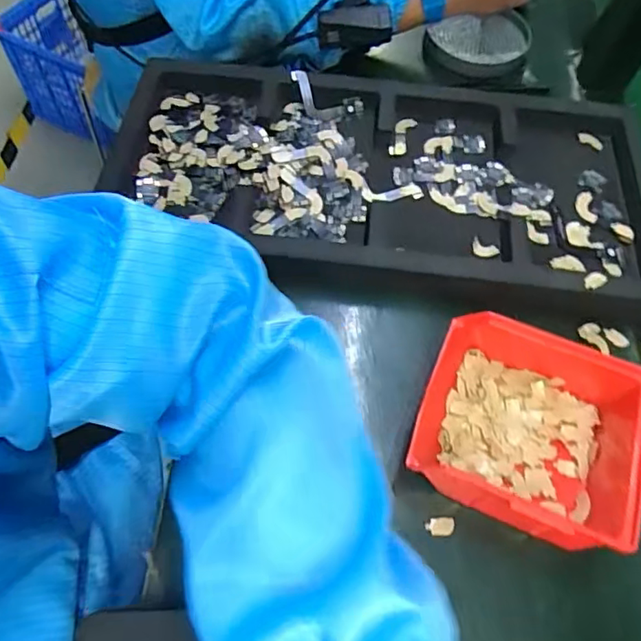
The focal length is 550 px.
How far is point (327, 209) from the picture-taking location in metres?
0.490

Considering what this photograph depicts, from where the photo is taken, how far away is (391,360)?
44.6 centimetres

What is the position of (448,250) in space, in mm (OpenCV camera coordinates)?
(105, -59, 454)

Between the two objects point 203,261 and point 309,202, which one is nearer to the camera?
point 203,261

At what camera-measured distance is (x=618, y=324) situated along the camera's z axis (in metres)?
0.469

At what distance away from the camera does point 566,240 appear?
0.489 metres

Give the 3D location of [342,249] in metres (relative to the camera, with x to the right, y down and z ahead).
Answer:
(0.018, -0.059, 0.447)

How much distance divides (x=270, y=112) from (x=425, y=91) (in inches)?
6.17

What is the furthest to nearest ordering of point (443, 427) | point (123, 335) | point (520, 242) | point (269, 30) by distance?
point (269, 30) > point (520, 242) > point (443, 427) > point (123, 335)

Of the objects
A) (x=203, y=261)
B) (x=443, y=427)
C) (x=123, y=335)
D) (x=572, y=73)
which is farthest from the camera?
(x=572, y=73)

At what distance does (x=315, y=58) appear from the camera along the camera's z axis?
562mm

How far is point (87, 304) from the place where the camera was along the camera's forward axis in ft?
0.764

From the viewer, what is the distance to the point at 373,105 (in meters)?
0.541

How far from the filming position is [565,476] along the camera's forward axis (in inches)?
16.06

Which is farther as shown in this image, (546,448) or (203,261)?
(546,448)

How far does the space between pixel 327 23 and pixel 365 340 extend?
0.315 m

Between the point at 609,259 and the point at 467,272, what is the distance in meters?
0.136

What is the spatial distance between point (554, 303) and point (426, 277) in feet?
0.370

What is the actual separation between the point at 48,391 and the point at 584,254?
43.6cm

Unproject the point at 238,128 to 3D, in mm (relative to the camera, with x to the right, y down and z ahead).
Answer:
(-80, -188, 522)

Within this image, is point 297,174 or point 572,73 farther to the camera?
point 572,73

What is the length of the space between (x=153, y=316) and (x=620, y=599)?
336 millimetres

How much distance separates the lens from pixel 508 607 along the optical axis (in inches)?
14.37
